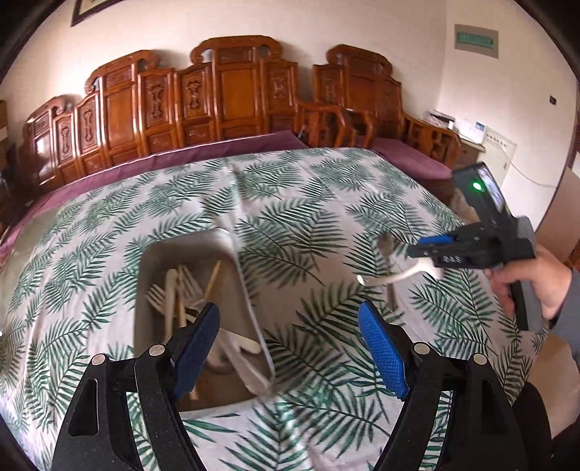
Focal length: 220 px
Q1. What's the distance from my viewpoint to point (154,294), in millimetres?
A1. 226

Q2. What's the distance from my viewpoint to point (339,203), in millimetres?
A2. 426

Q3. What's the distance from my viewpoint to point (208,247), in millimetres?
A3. 281

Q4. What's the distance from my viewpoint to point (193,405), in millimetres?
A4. 160

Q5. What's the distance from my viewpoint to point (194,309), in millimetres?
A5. 230

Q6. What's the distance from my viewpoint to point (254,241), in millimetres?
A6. 336

